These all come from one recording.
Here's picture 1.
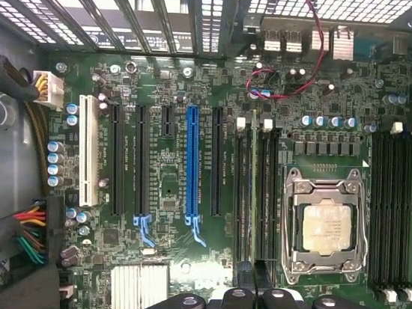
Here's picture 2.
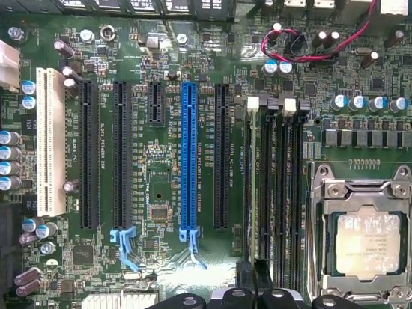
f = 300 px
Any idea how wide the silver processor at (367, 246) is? around 1.7 inches
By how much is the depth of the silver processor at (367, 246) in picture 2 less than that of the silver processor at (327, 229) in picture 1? 2.5 inches
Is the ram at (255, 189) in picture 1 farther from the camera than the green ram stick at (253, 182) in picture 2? yes
